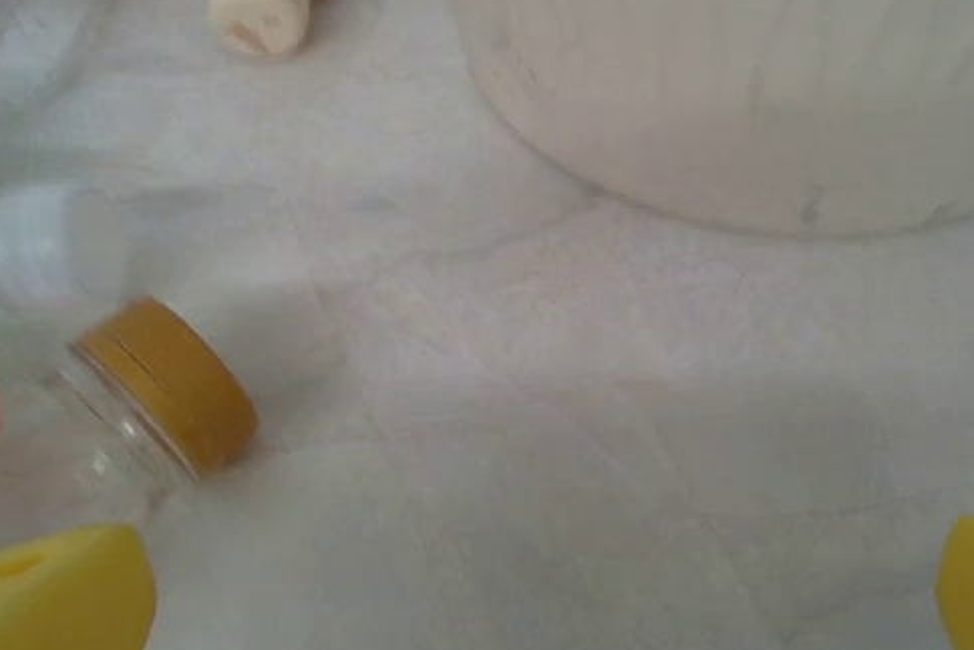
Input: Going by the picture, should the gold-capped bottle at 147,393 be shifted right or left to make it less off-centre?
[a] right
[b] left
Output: a
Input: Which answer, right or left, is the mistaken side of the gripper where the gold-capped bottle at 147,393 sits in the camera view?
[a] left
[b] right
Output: b
